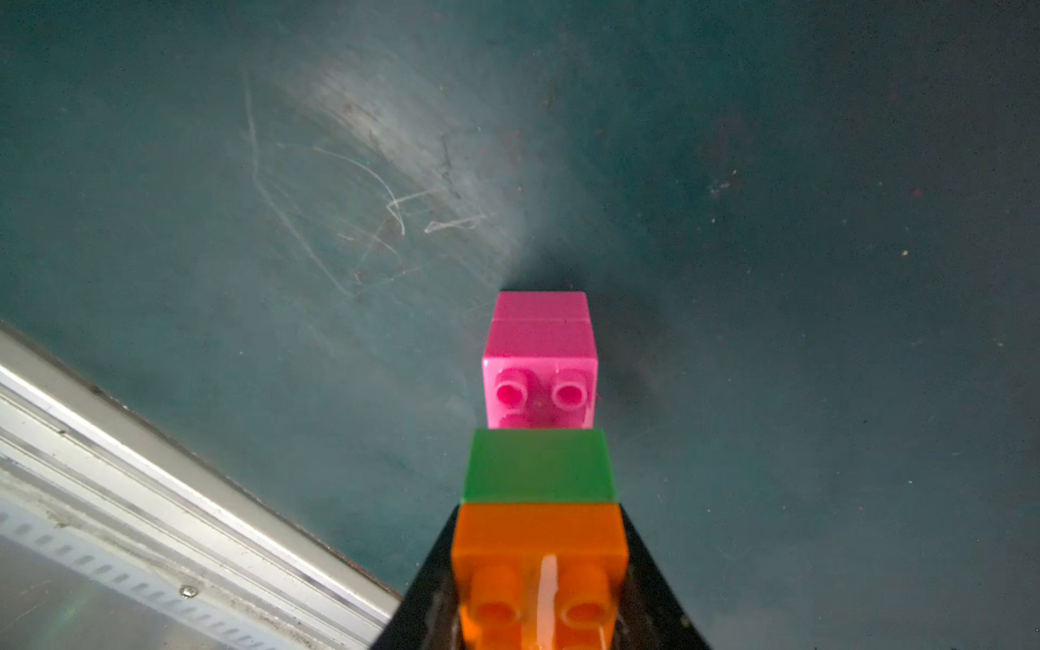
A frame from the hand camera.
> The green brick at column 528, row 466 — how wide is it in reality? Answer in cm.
1.6 cm
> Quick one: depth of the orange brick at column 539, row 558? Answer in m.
0.066 m
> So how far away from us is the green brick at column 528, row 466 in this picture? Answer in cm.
7.9 cm
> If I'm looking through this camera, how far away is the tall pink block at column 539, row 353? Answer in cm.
10.1 cm
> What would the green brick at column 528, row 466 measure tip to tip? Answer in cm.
3.1 cm
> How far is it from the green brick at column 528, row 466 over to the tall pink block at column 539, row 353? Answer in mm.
30 mm
